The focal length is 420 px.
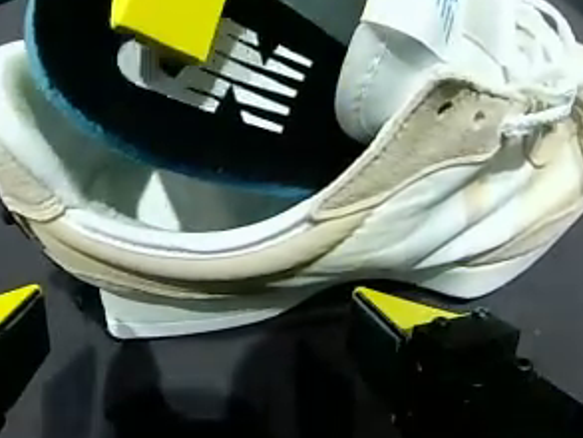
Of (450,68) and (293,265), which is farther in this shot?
(293,265)

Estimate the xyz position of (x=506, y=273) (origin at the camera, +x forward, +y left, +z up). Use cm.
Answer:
(17.0, -9.6, -2.8)

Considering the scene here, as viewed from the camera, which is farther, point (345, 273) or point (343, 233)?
point (345, 273)

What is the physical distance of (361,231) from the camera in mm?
106

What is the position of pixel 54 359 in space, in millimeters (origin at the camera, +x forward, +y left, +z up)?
(161, 102, -68)

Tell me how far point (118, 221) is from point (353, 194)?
0.057 m

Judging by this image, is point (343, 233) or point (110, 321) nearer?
point (343, 233)

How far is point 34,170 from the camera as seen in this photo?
85 millimetres

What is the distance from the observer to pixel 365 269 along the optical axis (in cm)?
12.3

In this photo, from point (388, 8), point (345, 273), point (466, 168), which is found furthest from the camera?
point (345, 273)

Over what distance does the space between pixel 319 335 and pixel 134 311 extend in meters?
0.076

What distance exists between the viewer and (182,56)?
0.071 meters

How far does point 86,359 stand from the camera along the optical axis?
16.3 cm

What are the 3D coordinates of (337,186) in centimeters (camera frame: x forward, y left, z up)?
(9.4, -1.0, 0.7)

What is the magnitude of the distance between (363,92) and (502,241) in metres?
0.092

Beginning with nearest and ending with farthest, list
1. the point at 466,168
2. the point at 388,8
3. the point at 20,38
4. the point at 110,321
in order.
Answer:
the point at 388,8 → the point at 466,168 → the point at 110,321 → the point at 20,38

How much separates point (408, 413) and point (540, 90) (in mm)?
88

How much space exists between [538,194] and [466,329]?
0.086 m

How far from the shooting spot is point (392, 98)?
85 mm

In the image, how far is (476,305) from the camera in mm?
180

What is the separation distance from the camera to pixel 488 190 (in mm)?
124

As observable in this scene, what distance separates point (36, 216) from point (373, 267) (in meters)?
0.094

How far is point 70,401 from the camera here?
155 mm
